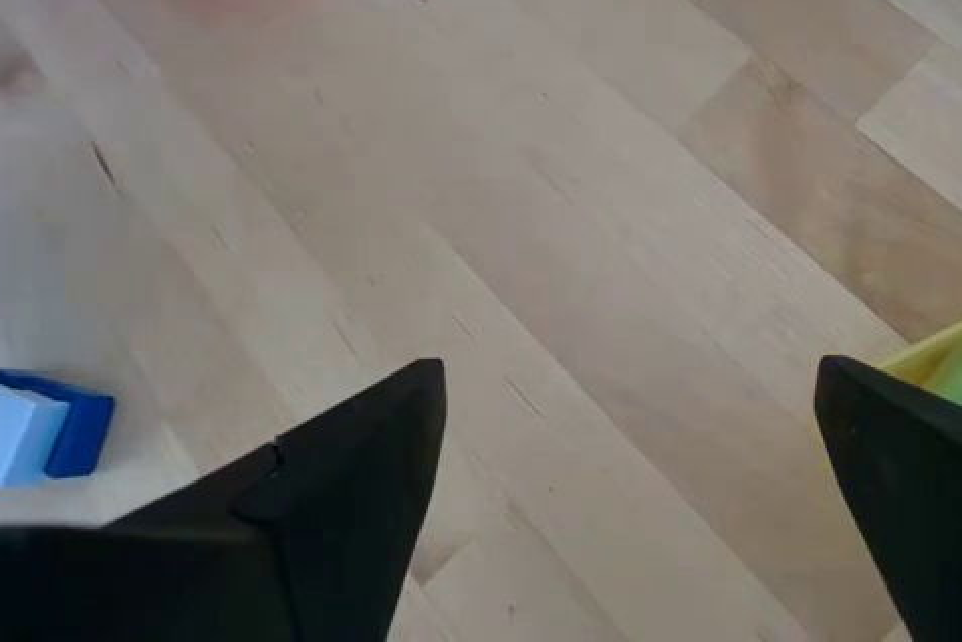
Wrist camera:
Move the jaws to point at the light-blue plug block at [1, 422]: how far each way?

0.239 m to the left, 0.087 m down

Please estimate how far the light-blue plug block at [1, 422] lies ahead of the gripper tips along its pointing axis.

About 0.124 m

